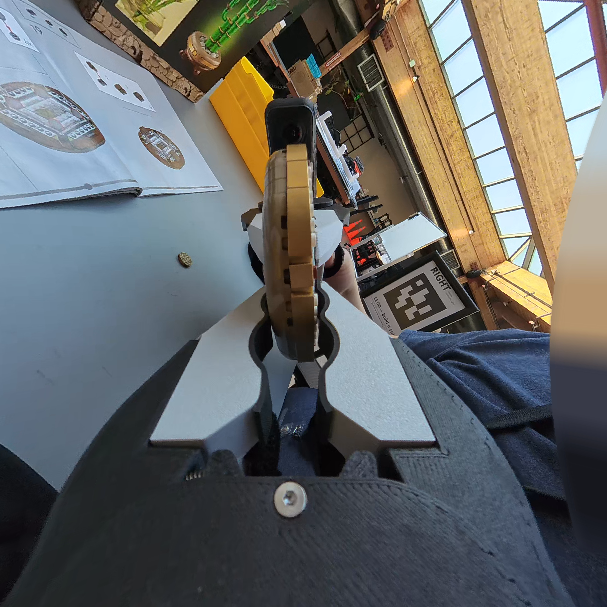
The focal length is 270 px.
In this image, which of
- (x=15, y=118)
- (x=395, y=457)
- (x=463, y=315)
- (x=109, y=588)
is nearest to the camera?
(x=109, y=588)

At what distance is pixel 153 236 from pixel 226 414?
24.2 cm

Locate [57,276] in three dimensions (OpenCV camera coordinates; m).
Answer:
(-0.153, -0.016, 0.167)

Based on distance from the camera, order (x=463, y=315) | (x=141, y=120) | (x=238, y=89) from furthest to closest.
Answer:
1. (x=463, y=315)
2. (x=238, y=89)
3. (x=141, y=120)

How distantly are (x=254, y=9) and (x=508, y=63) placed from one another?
462.2 centimetres

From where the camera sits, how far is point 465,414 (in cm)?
6.9

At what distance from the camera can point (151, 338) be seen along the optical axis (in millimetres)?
207

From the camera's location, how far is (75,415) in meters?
0.14

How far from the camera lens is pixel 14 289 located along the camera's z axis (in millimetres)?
145

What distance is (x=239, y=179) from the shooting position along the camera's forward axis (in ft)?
1.71

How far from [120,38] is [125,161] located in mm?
205

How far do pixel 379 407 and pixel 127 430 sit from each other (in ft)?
0.21

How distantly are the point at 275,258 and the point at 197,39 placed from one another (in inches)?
18.52

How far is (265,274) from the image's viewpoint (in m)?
0.10

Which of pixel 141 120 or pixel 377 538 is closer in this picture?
pixel 377 538

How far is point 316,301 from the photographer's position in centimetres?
10.5

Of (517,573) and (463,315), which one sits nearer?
(517,573)

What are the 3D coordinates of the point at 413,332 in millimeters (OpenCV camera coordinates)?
(190, 52, 476)

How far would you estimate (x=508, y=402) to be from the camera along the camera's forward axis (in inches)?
10.69

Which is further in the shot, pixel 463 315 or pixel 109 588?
pixel 463 315

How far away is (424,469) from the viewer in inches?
2.28

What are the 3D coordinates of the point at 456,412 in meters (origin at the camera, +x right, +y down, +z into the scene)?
(0.039, 0.028, 0.070)

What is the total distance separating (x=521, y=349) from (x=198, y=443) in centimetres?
38.6
